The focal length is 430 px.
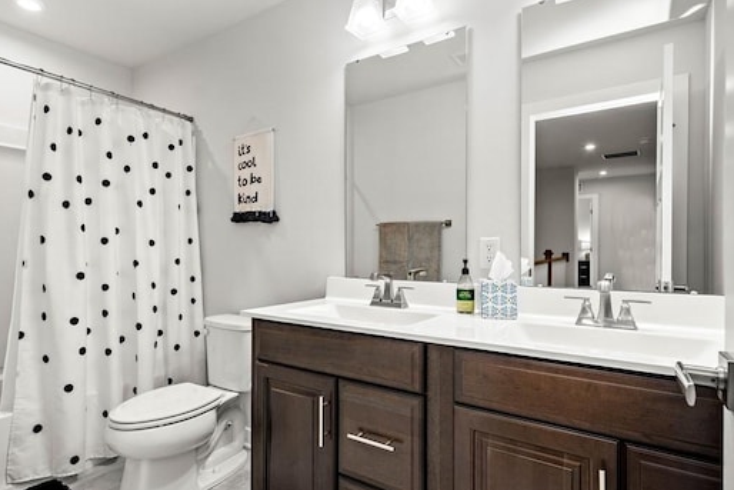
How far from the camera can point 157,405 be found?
199 cm

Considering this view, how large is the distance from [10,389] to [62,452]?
1.28 feet

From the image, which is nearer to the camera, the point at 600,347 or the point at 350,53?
the point at 600,347

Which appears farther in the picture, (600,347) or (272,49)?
(272,49)

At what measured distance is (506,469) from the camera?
3.80 feet

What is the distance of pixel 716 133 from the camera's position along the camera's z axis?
134cm

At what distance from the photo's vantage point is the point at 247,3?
2367mm

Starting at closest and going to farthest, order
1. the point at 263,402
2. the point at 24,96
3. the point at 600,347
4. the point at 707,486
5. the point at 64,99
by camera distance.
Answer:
the point at 707,486 < the point at 600,347 < the point at 263,402 < the point at 64,99 < the point at 24,96

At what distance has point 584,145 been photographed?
1.59 m

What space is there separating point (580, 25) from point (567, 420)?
4.36ft

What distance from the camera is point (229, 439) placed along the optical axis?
2369 mm

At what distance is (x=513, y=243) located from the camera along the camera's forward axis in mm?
1697

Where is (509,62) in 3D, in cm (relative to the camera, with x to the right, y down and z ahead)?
(55, -72, 169)

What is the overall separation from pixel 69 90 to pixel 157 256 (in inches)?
38.6

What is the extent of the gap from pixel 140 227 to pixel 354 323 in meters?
1.60

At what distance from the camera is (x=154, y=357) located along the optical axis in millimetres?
2481

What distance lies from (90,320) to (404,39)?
2.10 meters

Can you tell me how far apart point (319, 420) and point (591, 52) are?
1613 millimetres

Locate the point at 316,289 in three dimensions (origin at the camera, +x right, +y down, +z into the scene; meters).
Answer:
(-0.27, 0.23, 2.26)

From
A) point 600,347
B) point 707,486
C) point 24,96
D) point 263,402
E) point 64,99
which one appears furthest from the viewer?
point 24,96

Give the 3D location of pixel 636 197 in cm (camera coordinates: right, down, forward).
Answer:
(92, -16, 152)

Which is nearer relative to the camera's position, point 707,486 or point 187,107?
point 707,486

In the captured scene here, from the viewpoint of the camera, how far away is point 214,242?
8.95 feet
